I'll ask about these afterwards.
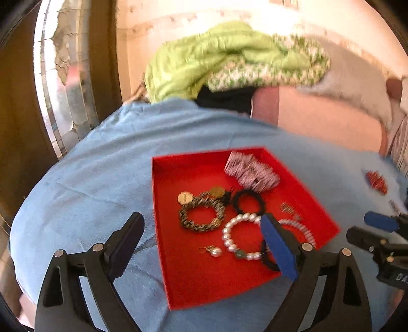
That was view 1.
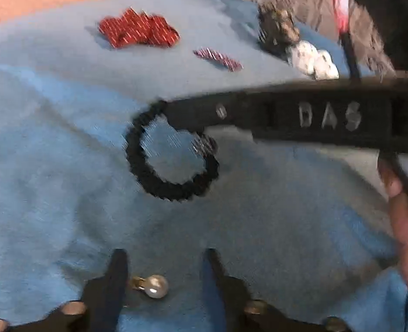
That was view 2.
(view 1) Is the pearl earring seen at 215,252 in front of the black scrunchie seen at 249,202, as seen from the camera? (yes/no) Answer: Yes
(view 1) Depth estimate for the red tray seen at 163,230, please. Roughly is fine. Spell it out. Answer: One hundred ninety-four millimetres
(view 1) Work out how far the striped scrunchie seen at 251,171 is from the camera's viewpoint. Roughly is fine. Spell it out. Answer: Two hundred fifty-six millimetres
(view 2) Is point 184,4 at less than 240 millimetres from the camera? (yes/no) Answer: No
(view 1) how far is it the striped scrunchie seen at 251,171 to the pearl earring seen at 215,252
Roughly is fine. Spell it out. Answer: One hundred forty-seven millimetres
